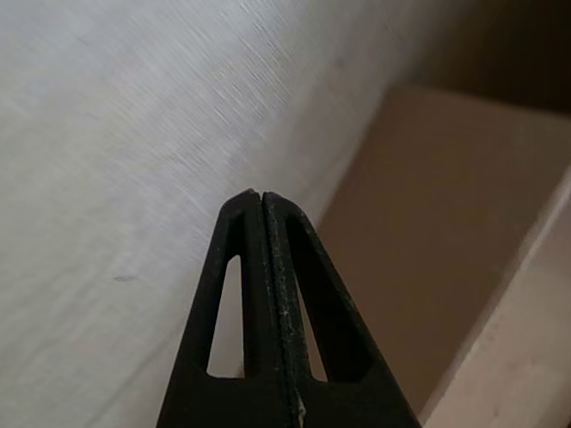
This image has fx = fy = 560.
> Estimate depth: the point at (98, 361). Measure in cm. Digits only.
31.1
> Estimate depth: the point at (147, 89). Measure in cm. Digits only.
27.4
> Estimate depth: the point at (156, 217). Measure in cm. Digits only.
29.9
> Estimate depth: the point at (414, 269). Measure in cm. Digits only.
29.0
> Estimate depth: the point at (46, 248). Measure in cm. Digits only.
27.7
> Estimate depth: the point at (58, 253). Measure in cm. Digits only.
28.1
